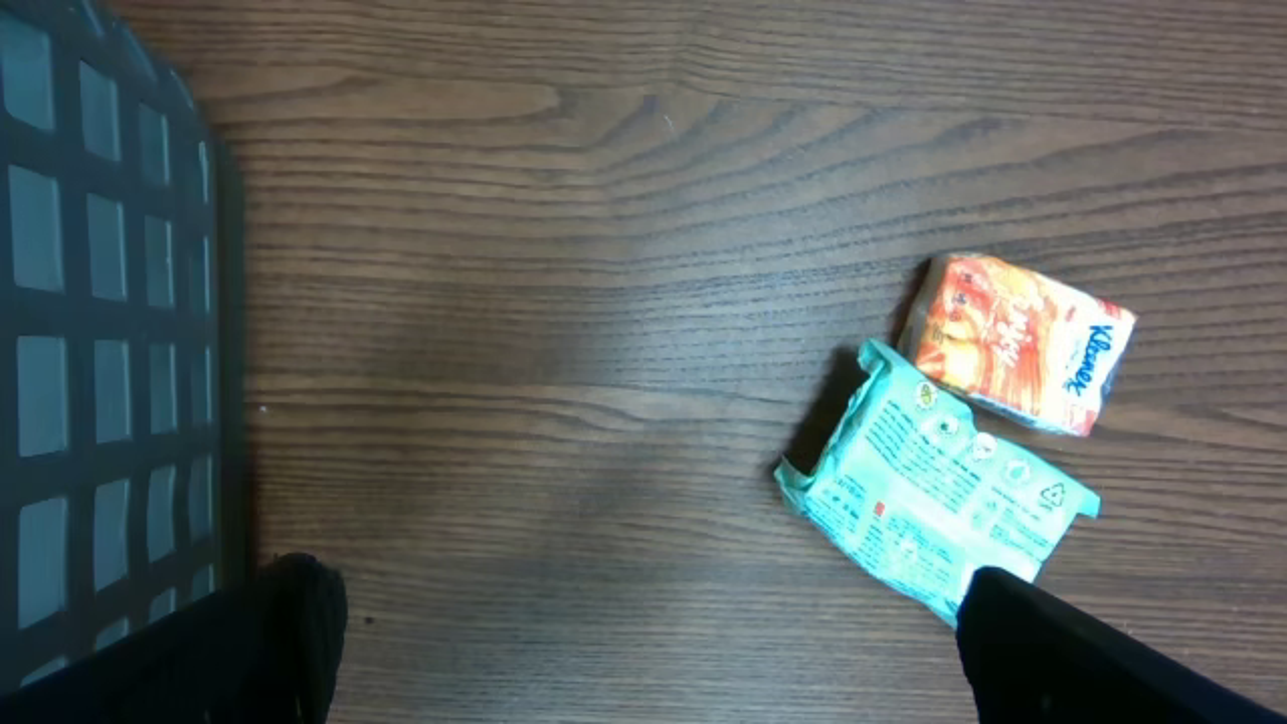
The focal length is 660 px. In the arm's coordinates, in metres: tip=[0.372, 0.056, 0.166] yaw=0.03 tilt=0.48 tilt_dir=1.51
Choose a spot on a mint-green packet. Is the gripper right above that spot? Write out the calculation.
Mint-green packet: pixel (932, 499)
Where the gripper would land: (622, 457)
Offset right in the picture ~ 0.119 m
Offset up in the picture ~ -0.013 m
Picture right, in the arm's axes = (cos(yaw), sin(yaw)) = (cos(0.03), sin(0.03)) = (1.000, 0.030)
Picture up, in the arm's axes = (-sin(yaw), cos(yaw)) = (-0.030, 1.000)
Move = offset right * picture right + offset up * picture up = 0.119 * (1.000, 0.030) + (-0.013) * (-0.030, 1.000) = (0.119, -0.009) m
Goal = tip + move = (0.372, 0.056) + (0.119, -0.009) = (0.491, 0.047) m
Distance to move = sqrt(0.119**2 + (-0.009)**2) = 0.119 m
Lined up (within 0.02 m)? 0.119 >= 0.02, so no
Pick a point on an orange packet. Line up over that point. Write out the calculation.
Orange packet: pixel (1012, 338)
Where the gripper would land: (622, 457)
Offset right in the picture ~ 0.148 m
Offset up in the picture ~ 0.050 m
Picture right, in the arm's axes = (cos(yaw), sin(yaw)) = (cos(0.03), sin(0.03)) = (1.000, 0.030)
Picture up, in the arm's axes = (-sin(yaw), cos(yaw)) = (-0.030, 1.000)
Move = offset right * picture right + offset up * picture up = 0.148 * (1.000, 0.030) + 0.050 * (-0.030, 1.000) = (0.146, 0.054) m
Goal = tip + move = (0.372, 0.056) + (0.146, 0.054) = (0.518, 0.110) m
Distance to move = sqrt(0.146**2 + 0.054**2) = 0.156 m
Lined up already (within 0.02 m)? 0.156 >= 0.02, so no
